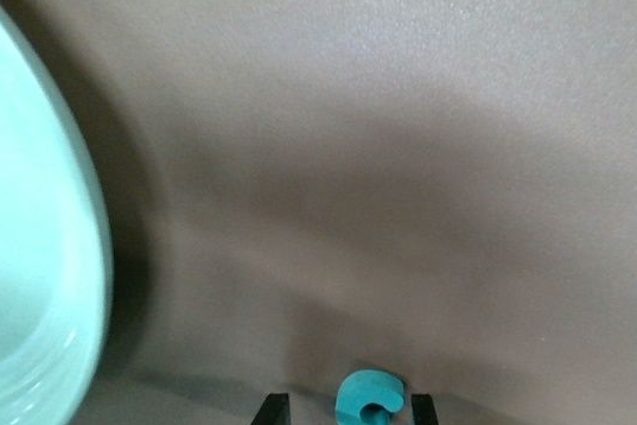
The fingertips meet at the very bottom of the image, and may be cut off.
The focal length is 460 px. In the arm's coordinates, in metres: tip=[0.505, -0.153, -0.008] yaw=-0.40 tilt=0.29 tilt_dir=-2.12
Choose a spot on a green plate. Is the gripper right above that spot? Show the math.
Green plate: at (40, 310)
Going straight down, the gripper lands at: (348, 419)
Gap right in the picture ≈ -0.098 m
Gap up in the picture ≈ 0.047 m
Picture right, in the arm's axes = (cos(yaw), sin(yaw)) = (cos(-0.40), sin(-0.40)) = (0.921, -0.389)
Picture up, in the arm's axes = (-sin(yaw), cos(yaw)) = (0.389, 0.921)
Move = gap right × picture right + gap up × picture up = -0.098 × (0.921, -0.389) + 0.047 × (0.389, 0.921) = (-0.072, 0.081) m
New position = tip + move = (0.505, -0.153) + (-0.072, 0.081) = (0.433, -0.072) m
Distance to move = √((-0.072)² + 0.081²) = 0.108 m
Lined up (within 0.02 m)? 0.108 ≥ 0.02, so no
